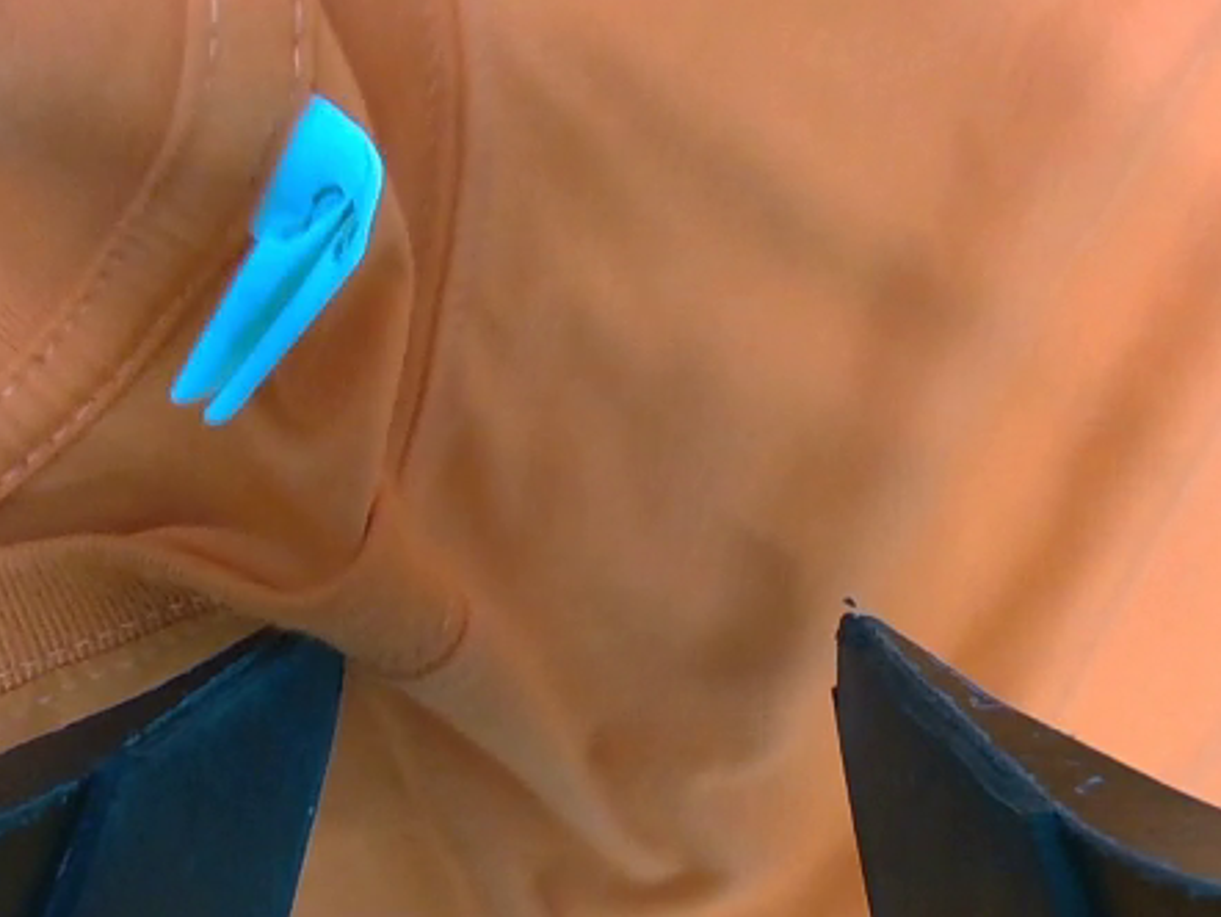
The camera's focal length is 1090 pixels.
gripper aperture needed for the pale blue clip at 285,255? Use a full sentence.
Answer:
Side to side, the width of the pale blue clip at 285,255 is about 0.010 m.
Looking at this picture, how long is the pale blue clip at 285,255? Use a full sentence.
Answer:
Taking its longest dimension, the pale blue clip at 285,255 measures about 0.037 m.
